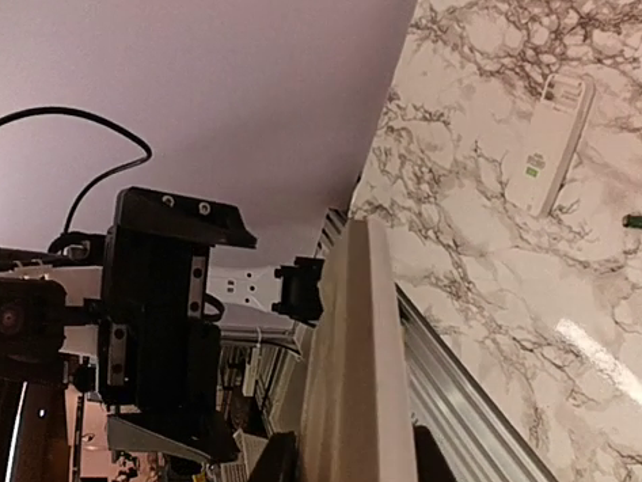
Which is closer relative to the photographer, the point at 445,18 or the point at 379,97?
the point at 445,18

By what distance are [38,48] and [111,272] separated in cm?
57.2

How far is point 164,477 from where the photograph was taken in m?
3.02

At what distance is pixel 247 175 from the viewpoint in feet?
2.59

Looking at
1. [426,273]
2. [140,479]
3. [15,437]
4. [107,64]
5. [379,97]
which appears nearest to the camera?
[426,273]

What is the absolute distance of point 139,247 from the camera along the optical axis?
233mm

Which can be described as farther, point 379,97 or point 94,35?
point 379,97

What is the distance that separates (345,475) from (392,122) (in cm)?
67.9

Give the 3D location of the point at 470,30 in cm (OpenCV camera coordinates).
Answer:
(19.2, -26.9, 53.9)

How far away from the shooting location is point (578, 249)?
1.232 ft

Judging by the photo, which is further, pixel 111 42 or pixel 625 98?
pixel 111 42

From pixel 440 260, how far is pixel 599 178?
23.9cm

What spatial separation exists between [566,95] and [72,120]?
2.238 ft

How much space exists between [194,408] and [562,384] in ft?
1.04

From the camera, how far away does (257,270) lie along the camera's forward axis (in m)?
0.62

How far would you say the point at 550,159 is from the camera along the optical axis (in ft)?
1.30

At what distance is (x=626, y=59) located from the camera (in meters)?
0.33

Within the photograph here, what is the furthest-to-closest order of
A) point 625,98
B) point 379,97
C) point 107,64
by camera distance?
point 379,97 → point 107,64 → point 625,98

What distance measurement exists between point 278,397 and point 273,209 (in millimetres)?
453

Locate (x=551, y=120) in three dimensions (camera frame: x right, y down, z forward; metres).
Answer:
(0.220, -0.113, 0.398)

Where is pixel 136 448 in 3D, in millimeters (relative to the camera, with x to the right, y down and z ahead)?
(-92, 104, 206)

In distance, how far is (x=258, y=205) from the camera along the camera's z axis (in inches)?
32.43

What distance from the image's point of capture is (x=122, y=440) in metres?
0.21
